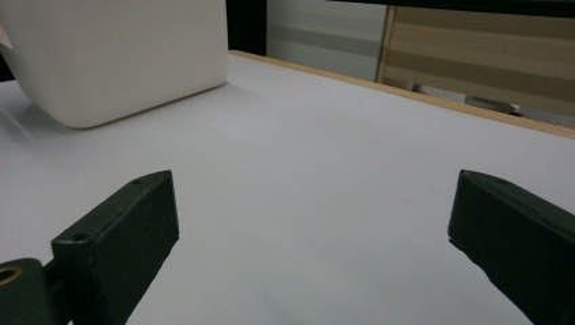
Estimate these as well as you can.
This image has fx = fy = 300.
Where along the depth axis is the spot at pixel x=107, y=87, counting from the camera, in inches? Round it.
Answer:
about 13 in
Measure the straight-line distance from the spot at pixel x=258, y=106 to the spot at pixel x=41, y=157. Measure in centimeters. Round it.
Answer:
about 24 cm
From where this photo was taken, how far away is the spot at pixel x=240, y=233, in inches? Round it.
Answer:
about 8 in
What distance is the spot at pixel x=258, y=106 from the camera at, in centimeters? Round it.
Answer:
about 40 cm
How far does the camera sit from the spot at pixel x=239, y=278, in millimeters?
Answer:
about 176 mm
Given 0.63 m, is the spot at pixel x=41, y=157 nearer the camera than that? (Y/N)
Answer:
Y
